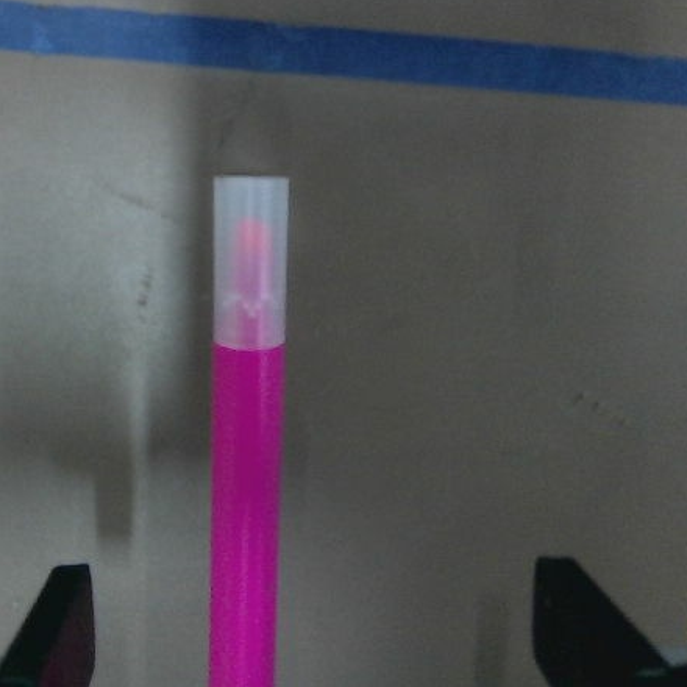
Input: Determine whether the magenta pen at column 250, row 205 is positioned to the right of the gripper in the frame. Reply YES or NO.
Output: NO.
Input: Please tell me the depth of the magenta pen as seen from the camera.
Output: About 148 millimetres.
